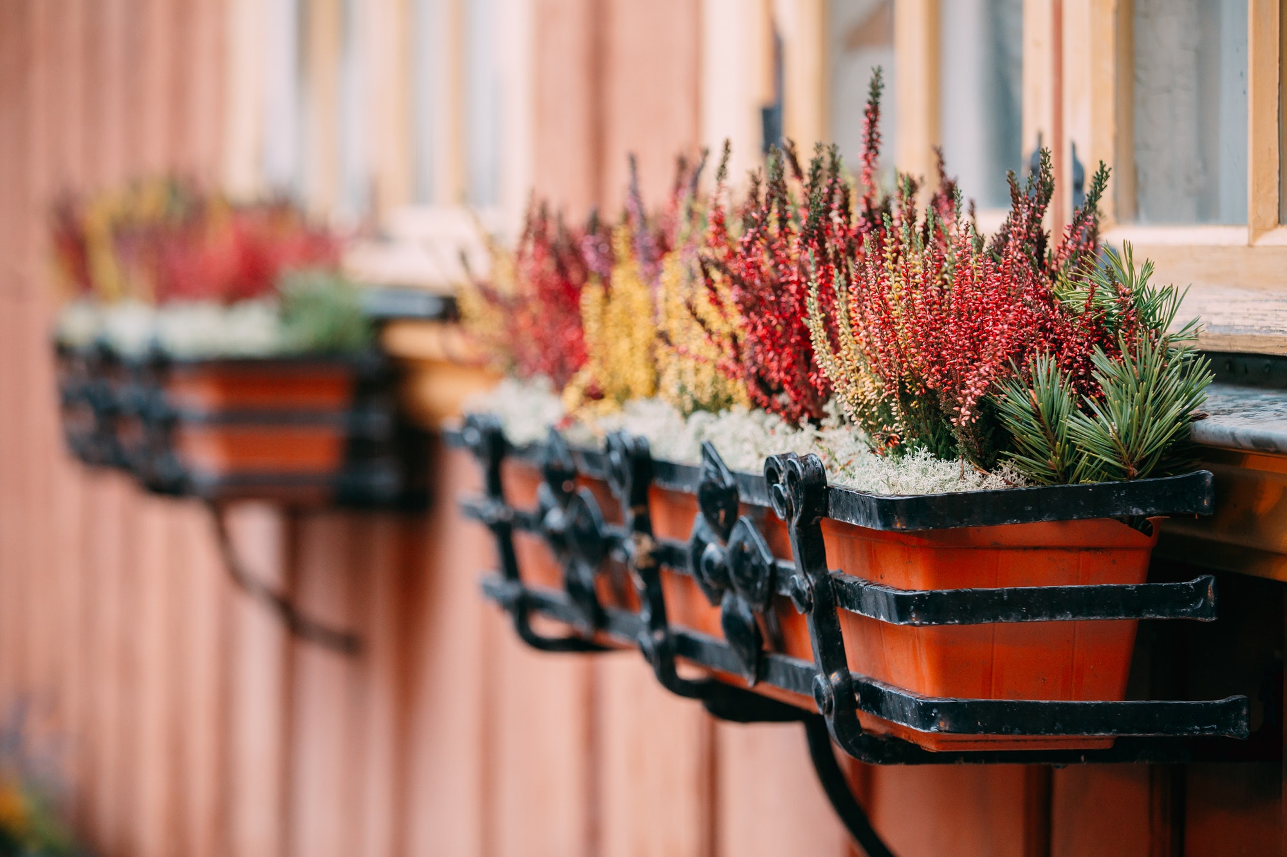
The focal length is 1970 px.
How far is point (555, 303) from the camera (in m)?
1.992
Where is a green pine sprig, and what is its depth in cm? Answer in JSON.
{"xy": [1140, 412], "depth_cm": 137.6}
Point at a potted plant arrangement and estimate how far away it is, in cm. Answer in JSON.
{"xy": [869, 407], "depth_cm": 150.4}
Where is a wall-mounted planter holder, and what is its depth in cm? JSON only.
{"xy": [862, 604], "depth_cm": 142.7}
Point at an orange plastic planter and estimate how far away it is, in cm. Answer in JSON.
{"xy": [921, 569], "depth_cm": 138.8}
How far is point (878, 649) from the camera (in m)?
1.449
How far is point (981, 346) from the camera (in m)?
1.439
